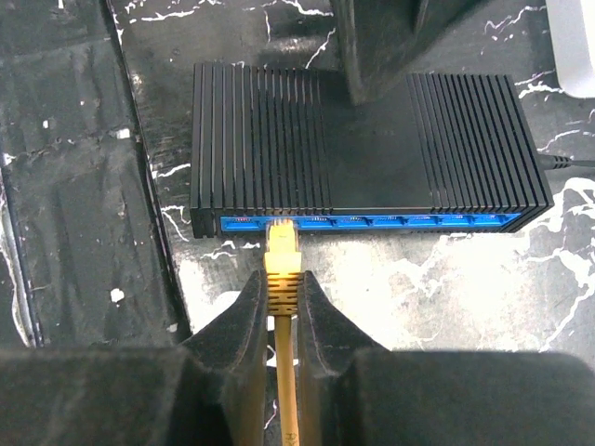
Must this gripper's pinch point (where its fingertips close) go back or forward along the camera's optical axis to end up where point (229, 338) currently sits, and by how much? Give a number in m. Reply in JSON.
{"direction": "back", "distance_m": 0.066}

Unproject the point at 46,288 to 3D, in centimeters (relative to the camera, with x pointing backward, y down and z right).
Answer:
(-18.2, 3.0, -11.6)

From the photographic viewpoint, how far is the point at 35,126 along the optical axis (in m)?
0.190

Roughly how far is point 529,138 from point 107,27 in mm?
204

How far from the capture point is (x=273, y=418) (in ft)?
0.592

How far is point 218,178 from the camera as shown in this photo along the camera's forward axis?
149mm

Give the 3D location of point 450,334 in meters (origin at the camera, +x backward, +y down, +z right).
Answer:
(-0.193, 0.053, 0.073)

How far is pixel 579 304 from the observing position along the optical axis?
7.85 inches

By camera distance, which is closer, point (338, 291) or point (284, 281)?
point (284, 281)

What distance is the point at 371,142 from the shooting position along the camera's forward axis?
16.2 centimetres

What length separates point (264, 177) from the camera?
15.1 cm

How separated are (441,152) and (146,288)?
0.143m

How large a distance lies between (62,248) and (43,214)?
0.062 ft

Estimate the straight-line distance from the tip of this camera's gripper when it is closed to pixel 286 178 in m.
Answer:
0.037

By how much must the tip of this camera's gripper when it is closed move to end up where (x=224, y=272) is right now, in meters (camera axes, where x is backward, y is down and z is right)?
(-0.039, 0.004, -0.023)

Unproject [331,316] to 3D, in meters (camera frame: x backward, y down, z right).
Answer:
(-0.098, 0.023, 0.008)

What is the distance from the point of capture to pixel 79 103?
0.193 metres

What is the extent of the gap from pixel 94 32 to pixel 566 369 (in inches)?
9.10

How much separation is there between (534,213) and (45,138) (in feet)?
0.731

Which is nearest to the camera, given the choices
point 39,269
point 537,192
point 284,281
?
point 284,281

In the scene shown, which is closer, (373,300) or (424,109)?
(424,109)

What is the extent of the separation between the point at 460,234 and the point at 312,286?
106 mm

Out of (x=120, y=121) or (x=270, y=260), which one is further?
(x=120, y=121)

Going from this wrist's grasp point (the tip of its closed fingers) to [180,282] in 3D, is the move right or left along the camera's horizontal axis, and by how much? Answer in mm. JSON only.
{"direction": "left", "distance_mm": 43}

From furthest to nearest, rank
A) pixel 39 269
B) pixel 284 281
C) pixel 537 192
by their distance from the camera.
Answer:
pixel 39 269
pixel 537 192
pixel 284 281

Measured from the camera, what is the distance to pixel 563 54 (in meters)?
0.203

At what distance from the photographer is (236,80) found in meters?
0.164
